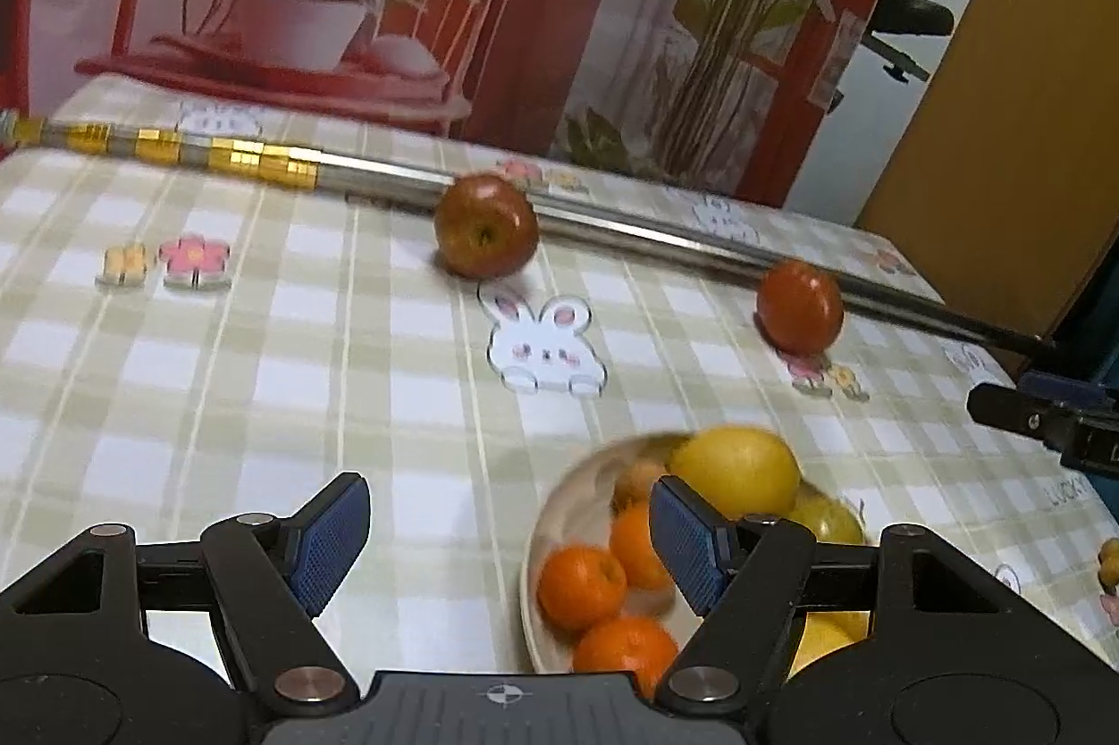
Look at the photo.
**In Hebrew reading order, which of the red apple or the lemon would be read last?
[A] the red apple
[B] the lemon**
A

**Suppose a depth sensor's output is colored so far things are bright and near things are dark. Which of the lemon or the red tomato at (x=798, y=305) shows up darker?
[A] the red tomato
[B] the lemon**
B

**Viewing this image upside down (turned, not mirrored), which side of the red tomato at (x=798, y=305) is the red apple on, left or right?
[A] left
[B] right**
B

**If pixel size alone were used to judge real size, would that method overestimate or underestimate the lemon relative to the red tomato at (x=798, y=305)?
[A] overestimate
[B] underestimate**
A

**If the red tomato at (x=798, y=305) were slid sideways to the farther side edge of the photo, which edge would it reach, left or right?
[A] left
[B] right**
A

